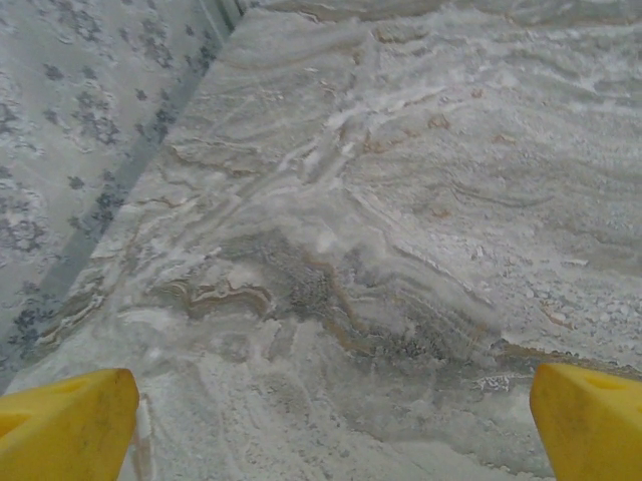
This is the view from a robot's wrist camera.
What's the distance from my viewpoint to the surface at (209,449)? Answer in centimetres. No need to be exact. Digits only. 18
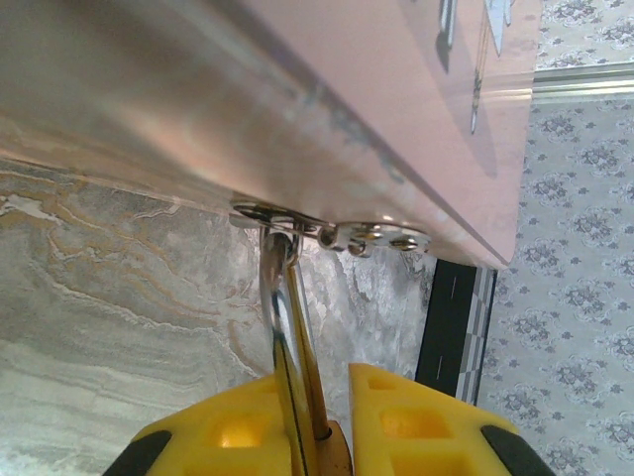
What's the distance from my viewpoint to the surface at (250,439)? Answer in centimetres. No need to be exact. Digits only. 6
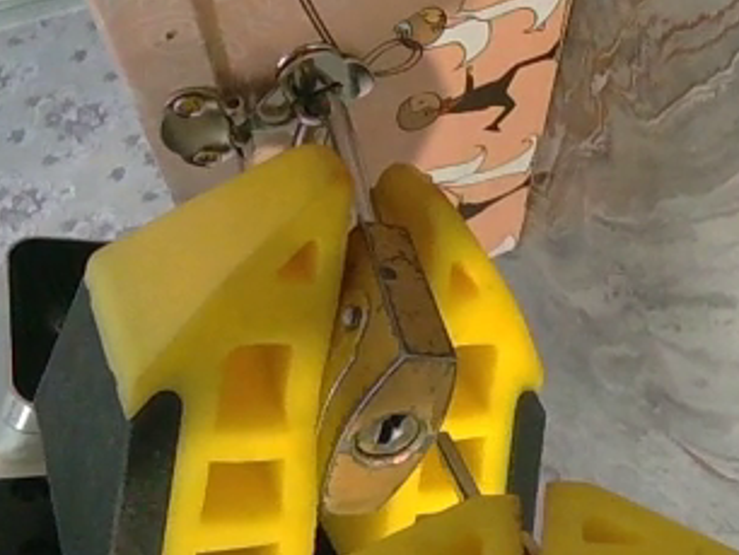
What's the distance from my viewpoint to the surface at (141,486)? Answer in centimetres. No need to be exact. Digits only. 12
